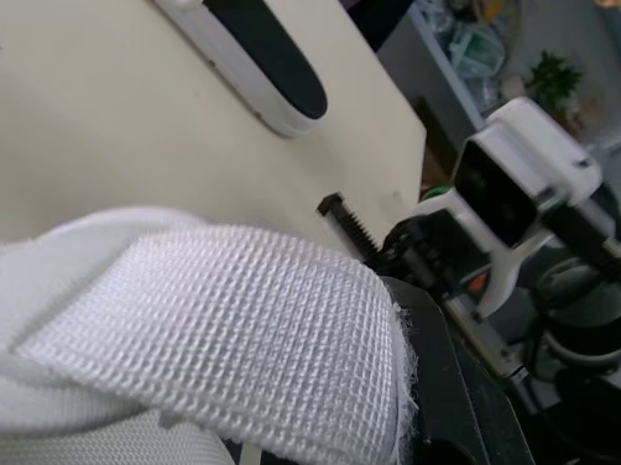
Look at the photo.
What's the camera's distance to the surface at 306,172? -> Depth: 36.3 centimeters.
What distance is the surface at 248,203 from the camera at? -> 29.1 centimeters.
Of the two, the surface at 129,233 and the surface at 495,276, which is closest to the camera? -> Closer: the surface at 129,233
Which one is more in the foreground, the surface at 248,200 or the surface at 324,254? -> The surface at 324,254 is closer to the camera.
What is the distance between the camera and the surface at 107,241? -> Maybe 6.4 centimeters.
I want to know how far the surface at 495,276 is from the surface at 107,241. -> About 18.8 centimeters, straight-line.
